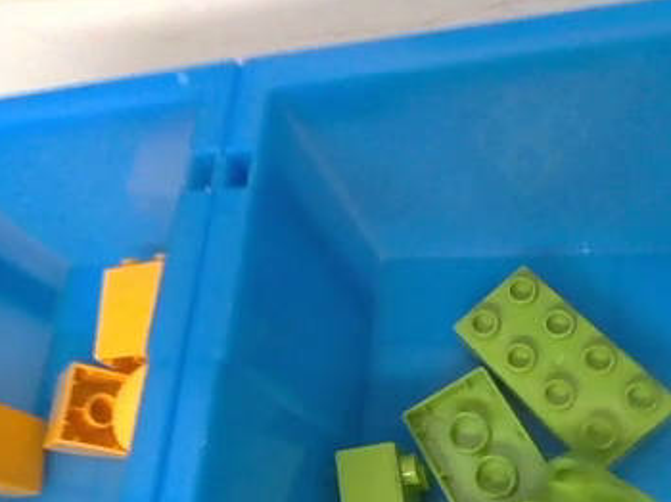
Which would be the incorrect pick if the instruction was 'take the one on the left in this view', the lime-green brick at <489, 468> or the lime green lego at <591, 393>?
the lime green lego
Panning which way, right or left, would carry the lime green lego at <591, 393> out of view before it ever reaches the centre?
left
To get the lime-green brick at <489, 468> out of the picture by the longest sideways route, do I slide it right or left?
left
